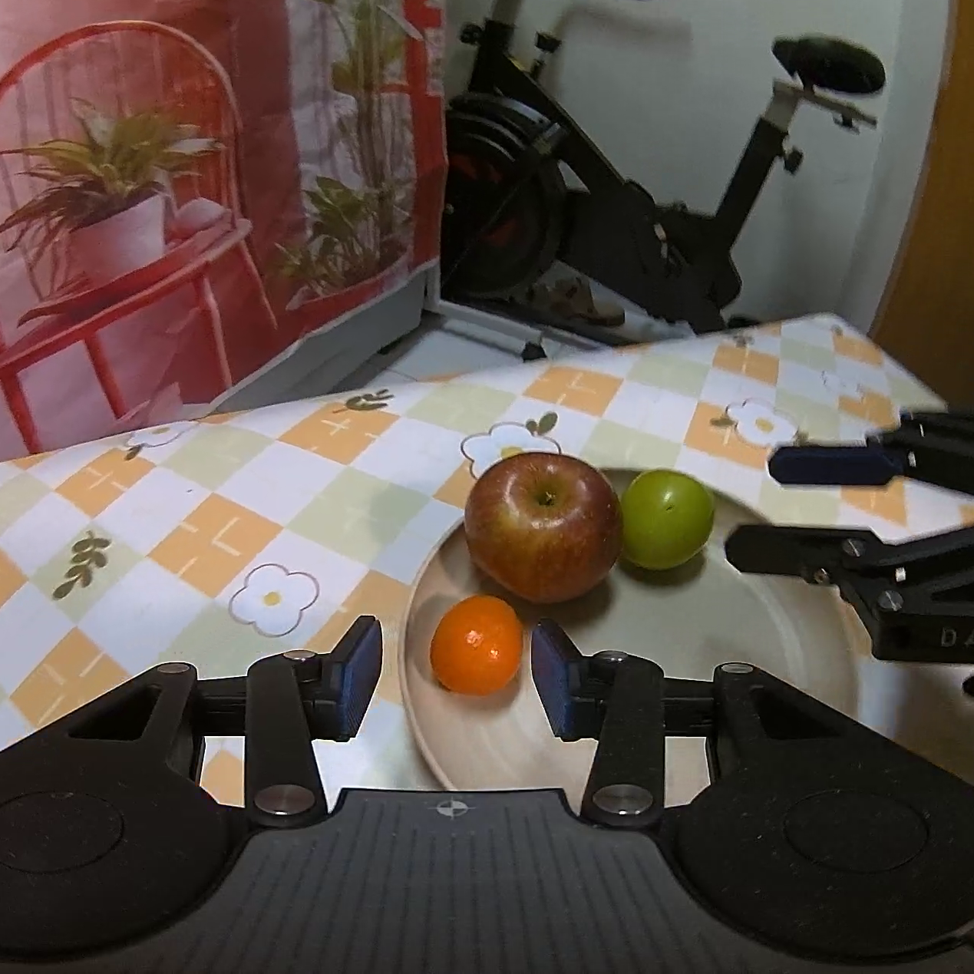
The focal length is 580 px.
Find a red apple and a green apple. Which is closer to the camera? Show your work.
Red apple: pixel (543, 518), depth: about 22.0 cm
Green apple: pixel (667, 507), depth: about 24.2 cm
Compare the depths: 22.0 < 24.2
Closer: red apple
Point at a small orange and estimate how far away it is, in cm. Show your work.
Position in the image: (475, 642)
Edge pixels: (468, 693), (484, 596)
Size in the image = sqrt((484 - 468)^2 + (693 - 596)^2) = 98 px
Physical size: about 3.8 cm
Distance = focal length * physical size / size in the image = 580 * 3.8 / 98 = 22.5 cm
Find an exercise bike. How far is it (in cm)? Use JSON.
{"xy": [513, 216], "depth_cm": 115.8}
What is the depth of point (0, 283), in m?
0.46
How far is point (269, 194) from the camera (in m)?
0.76
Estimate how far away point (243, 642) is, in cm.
24.4
